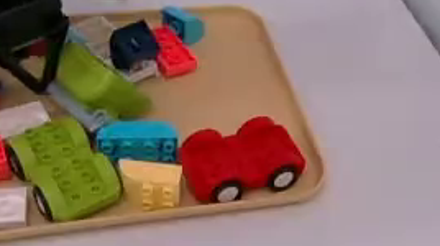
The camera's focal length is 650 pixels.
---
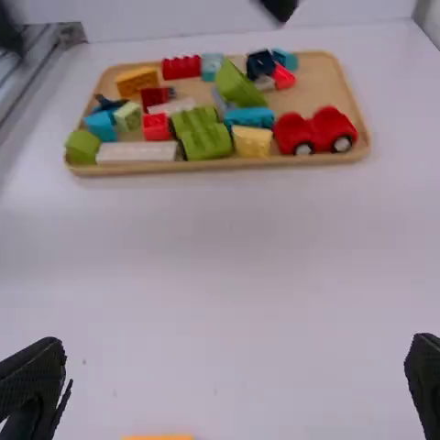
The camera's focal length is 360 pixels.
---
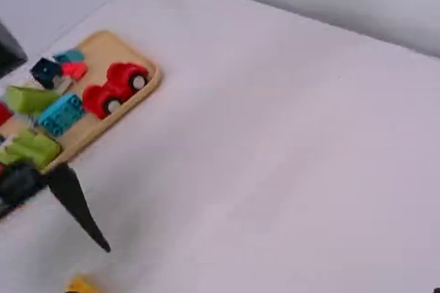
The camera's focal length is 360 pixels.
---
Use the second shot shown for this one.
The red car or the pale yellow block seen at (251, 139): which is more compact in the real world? pale yellow block
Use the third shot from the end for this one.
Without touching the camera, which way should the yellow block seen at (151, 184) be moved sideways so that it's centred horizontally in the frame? right
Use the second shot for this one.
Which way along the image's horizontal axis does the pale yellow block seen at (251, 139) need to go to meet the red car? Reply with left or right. right
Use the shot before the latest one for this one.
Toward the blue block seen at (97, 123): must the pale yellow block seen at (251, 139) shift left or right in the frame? left
